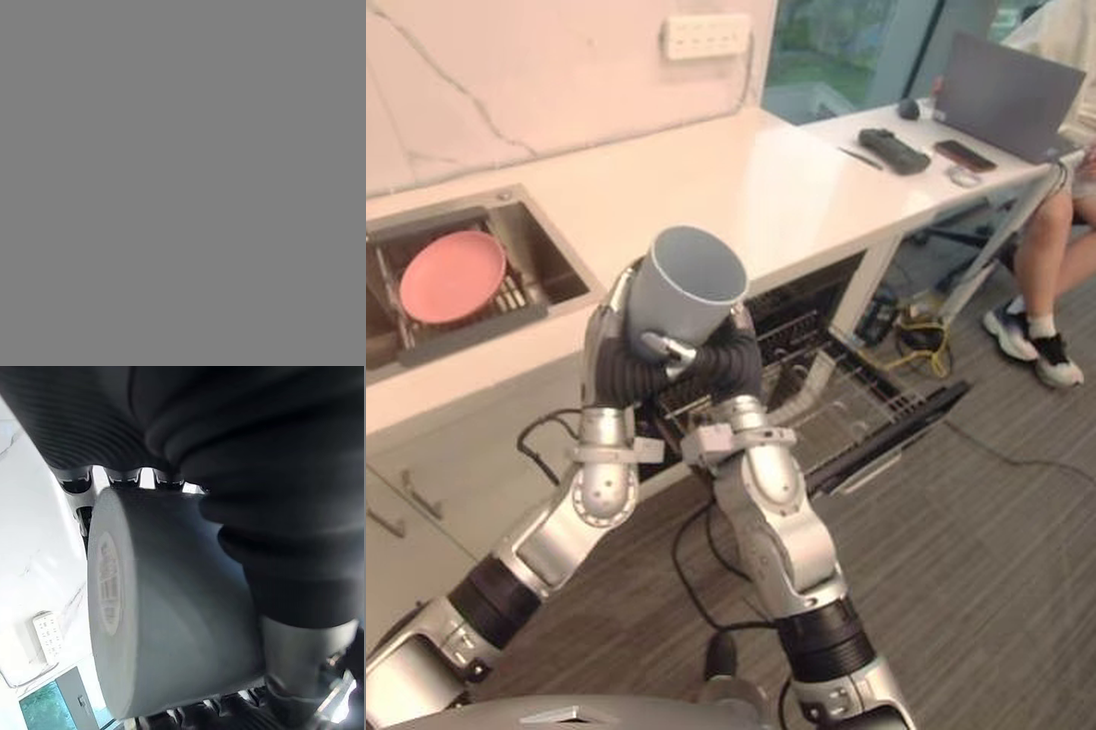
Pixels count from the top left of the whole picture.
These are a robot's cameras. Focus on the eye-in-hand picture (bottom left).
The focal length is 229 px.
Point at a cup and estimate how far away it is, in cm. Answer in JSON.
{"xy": [161, 608], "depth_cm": 7.7}
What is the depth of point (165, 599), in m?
0.08
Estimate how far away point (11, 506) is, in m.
0.62
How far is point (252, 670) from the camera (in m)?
0.09
